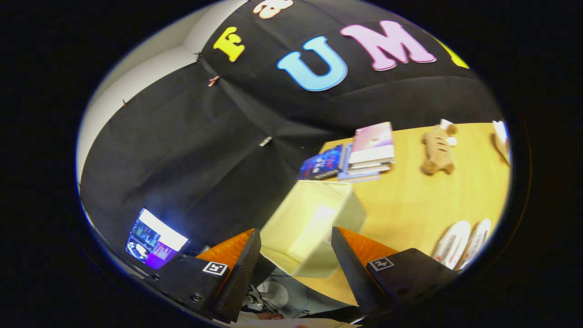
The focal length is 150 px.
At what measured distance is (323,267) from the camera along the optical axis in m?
0.280

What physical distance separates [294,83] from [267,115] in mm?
388

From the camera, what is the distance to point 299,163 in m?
1.206

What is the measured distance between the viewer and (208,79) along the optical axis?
92.3 cm

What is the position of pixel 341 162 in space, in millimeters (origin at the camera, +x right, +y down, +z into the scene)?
(188, -35, 598)

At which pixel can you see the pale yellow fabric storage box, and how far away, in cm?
[314, 223], 51.2 cm

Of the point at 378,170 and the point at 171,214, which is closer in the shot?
the point at 378,170

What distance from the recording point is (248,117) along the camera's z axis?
1.079m

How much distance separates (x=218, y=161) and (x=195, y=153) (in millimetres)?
192

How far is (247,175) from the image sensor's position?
1.042 metres

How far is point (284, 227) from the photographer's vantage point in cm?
46.3

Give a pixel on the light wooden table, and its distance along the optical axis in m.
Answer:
[410, 201], 0.341 m

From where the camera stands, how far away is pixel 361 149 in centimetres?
52.1

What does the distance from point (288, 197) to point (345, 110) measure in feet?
1.946

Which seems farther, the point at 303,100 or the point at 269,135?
the point at 269,135

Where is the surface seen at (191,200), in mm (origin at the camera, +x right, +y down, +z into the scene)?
(-712, 237, 817)

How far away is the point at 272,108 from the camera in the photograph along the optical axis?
0.932m

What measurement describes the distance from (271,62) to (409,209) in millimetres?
984

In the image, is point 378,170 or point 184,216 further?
point 184,216
